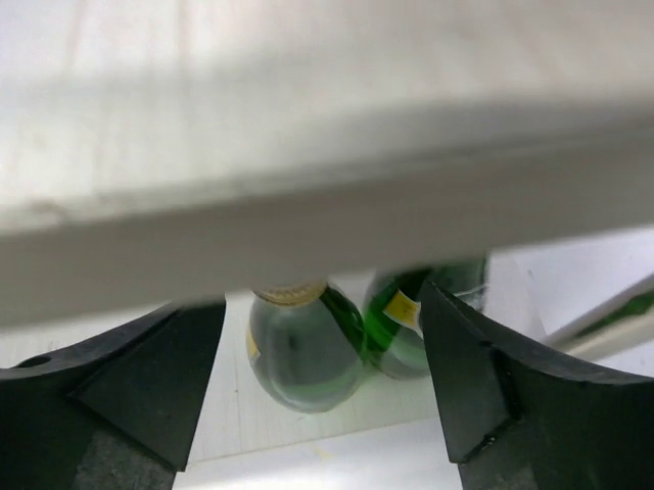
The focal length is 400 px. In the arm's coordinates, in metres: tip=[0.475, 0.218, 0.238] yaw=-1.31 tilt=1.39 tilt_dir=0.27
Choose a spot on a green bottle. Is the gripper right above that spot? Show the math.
Green bottle: at (308, 347)
Where the gripper would land: (326, 321)
Error right in the image ≈ -0.009 m
Error up in the image ≈ -0.008 m
Image right, in the arm's axes = (cos(yaw), sin(yaw)) = (cos(-1.31), sin(-1.31)) = (0.258, -0.966)
Image up, in the arm's axes = (-sin(yaw), cos(yaw)) = (0.966, 0.258)
Move = error right · image right + error up · image up = -0.009 · (0.258, -0.966) + (-0.008) · (0.966, 0.258) = (-0.010, 0.007) m
Target = tip + move = (0.475, 0.218) + (-0.010, 0.007) = (0.465, 0.225) m
Distance to move = √((-0.010)² + 0.007²) = 0.012 m
Lined up (within 0.02 m)? 0.012 < 0.02, so yes
